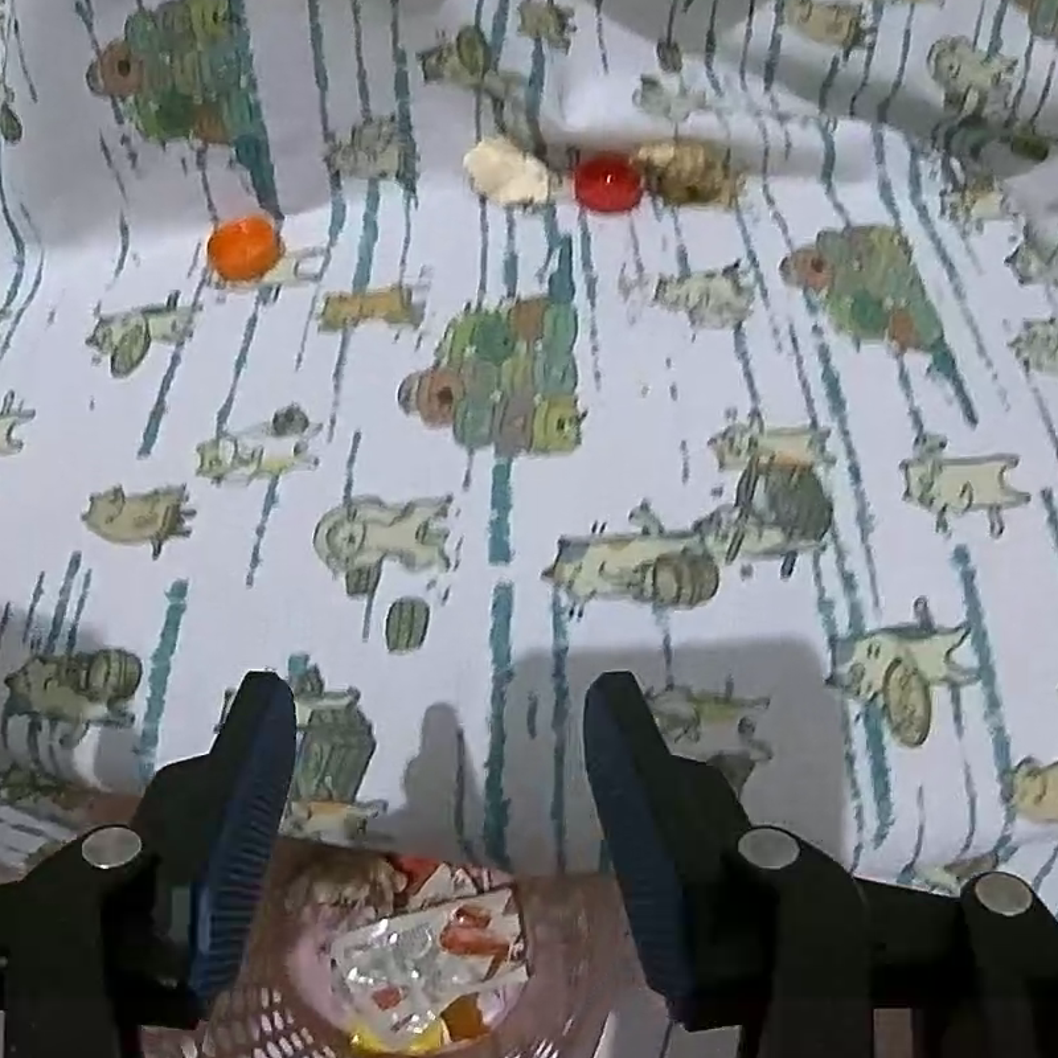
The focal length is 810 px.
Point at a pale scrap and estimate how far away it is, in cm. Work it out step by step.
Location: (505, 171)
Edges: (468, 151), (548, 202)
Size in the image = √((548 − 468)² + (202 − 151)²) = 95 px
Actual size ≈ 4.2 cm
Depth = focal length × actual size ÷ size in the image = 810 × 4.2 ÷ 95 = 35.8 cm
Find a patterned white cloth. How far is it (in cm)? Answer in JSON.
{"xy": [509, 452], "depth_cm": 27.3}
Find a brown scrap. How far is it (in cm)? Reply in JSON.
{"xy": [688, 175], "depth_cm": 32.2}
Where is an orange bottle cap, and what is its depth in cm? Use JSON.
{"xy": [245, 247], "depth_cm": 33.5}
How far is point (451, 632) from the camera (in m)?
0.239
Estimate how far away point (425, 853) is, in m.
0.212
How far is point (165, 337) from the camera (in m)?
0.326
